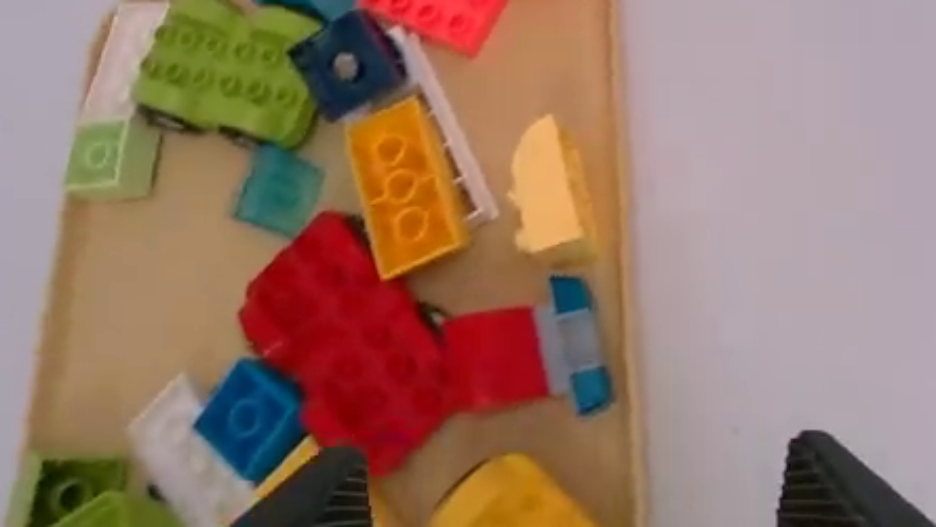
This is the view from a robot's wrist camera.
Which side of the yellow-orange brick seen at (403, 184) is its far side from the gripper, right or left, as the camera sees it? left
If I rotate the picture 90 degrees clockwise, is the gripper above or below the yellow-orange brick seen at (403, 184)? below
